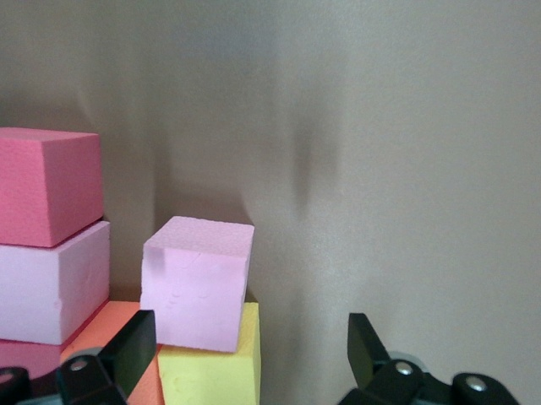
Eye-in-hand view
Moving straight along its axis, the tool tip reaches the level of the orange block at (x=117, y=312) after 0.073m.
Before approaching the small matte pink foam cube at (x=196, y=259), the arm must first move 0.029m to the left and 0.035m up.
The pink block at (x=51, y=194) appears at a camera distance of 0.175m.
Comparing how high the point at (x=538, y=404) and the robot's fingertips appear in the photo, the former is lower.
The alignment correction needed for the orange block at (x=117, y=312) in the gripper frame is 0.104m to the left and 0.023m down.
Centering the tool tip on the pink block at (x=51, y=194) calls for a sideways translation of 0.109m to the left.
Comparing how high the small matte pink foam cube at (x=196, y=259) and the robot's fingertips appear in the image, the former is higher.
